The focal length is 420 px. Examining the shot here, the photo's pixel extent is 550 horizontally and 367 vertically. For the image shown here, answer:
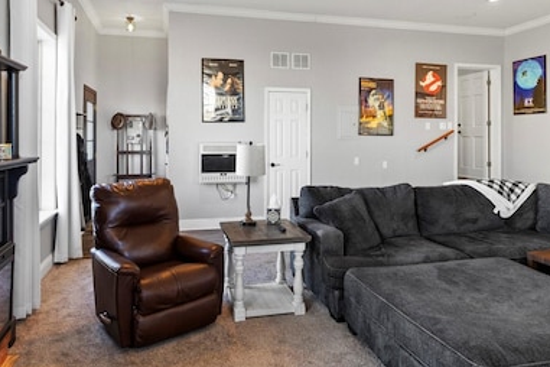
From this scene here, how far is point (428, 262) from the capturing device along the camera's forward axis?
318cm

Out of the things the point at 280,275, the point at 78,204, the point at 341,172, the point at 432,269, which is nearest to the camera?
the point at 432,269

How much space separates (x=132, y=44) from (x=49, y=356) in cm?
581

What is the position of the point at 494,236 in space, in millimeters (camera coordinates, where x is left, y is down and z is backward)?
(-1864, 432, -3651)

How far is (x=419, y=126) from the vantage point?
21.6 ft

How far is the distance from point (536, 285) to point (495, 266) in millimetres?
339

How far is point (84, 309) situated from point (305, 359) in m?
1.73

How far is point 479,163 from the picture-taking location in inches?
290

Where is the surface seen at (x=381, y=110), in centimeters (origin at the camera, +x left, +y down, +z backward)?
(-164, -114, -641)

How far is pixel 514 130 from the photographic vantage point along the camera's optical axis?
6.72 metres

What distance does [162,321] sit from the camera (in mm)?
2628

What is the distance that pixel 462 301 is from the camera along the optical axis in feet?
7.33

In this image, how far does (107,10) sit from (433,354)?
5969 mm

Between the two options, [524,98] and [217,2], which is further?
[524,98]

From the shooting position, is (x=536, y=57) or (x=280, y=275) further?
(x=536, y=57)

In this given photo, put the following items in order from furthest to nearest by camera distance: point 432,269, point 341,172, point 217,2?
1. point 341,172
2. point 217,2
3. point 432,269

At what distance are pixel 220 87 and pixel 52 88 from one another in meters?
2.24

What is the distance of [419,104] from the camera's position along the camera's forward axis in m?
6.56

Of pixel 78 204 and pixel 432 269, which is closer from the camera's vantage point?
pixel 432 269

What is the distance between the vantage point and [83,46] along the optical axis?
18.0 ft

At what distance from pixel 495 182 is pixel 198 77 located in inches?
150

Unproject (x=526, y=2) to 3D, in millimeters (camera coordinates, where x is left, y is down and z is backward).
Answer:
(-3306, -2398, -5377)

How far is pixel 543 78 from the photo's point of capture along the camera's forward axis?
6154mm
